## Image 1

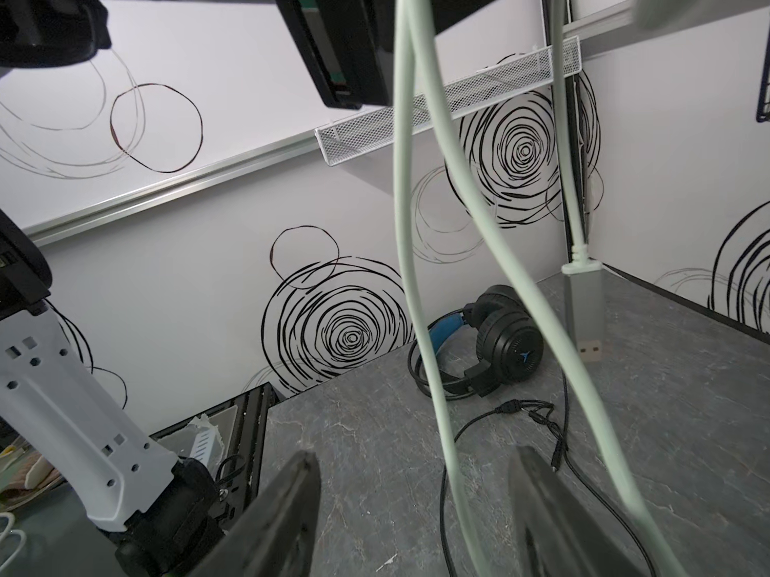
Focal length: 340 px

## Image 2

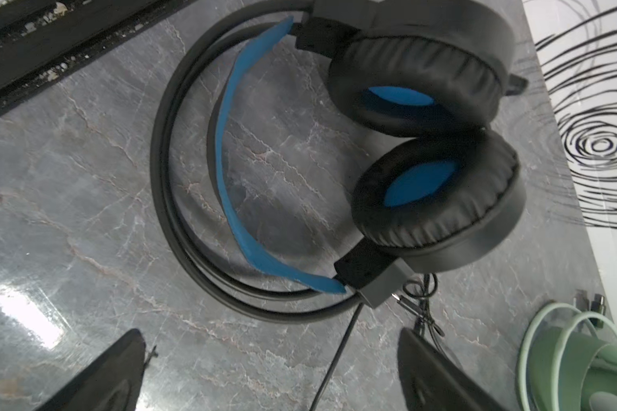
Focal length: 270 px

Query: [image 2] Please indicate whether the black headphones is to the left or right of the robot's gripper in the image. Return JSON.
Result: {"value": "right"}
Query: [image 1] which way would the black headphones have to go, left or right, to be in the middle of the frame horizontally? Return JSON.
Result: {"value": "left"}
